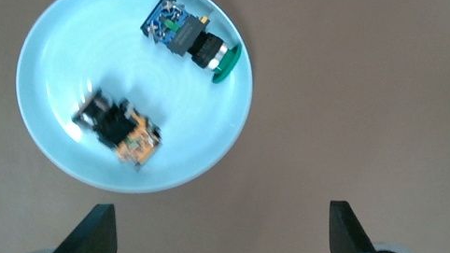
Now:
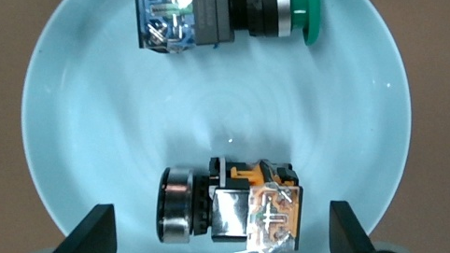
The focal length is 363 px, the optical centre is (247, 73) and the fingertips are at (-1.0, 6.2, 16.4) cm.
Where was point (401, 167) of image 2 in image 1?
[208, 165]
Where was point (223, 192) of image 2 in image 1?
[122, 120]
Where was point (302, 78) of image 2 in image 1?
[197, 93]
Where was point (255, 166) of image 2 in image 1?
[142, 117]
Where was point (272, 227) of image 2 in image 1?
[133, 152]
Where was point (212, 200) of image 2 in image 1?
[116, 121]
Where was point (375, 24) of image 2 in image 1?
[246, 96]
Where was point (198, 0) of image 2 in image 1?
[183, 29]
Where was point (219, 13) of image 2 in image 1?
[187, 42]
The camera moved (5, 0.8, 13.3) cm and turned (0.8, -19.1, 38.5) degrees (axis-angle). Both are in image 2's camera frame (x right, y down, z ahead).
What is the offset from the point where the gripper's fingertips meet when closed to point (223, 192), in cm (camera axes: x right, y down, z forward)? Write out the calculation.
Same point in image 1: (122, 120)
Lens distortion: small
Corrected for the turn = (122, 120) rotated by (-0.8, 19.1, -38.5) degrees = (294, 150)
Parallax in x = 294 − 223 = 71 px
Pixels from centre = 294 − 247 = 47 px
Depth = (focal length × move right − pixels from centre × move ahead) ÷ parallax = (363 × 5 − 47 × 13.3) ÷ 71 = (1815 − 625.1) ÷ 71 = 1189.9 ÷ 71 = 16.8 cm
Right of the camera = (x − centre x) × depth ÷ focal length = (223 − 247) × 16.8 ÷ 363 = -1.1 cm
Down from the camera = (y − centre y) × depth ÷ focal length = (192 − 73) × 16.8 ÷ 363 = 5.5 cm
From the fingertips = (right, down, depth) − fingertips = (-1.1, 5.5, 16.8) − (-1.0, 6.2, 16.4) = (-0.1, -0.7, 0.4) cm
Between the fingers? maybe
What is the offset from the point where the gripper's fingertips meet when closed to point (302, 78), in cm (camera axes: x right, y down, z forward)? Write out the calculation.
Same point in image 1: (197, 93)
Lens distortion: small
Corrected for the turn = (197, 93) rotated by (-0.8, 19.1, -38.5) degrees = (336, 85)
Parallax in x = 336 − 302 = 34 px
Pixels from centre = 336 − 247 = 89 px
Depth = (focal length × move right − pixels from centre × move ahead) ÷ parallax = (363 × 5 − 89 × 13.3) ÷ 34 = (1815 − 1183.7) ÷ 34 = 631.3 ÷ 34 = 18.6 cm
Right of the camera = (x − centre x) × depth ÷ focal length = (302 − 247) × 18.6 ÷ 363 = 2.8 cm
Down from the camera = (y − centre y) × depth ÷ focal length = (78 − 73) × 18.6 ÷ 363 = 0.3 cm
From the fingertips = (right, down, depth) − fingertips = (2.8, 0.3, 18.6) − (-1.0, 6.2, 16.4) = (3.8, -5.9, 2.2) cm
Between the fingers? no
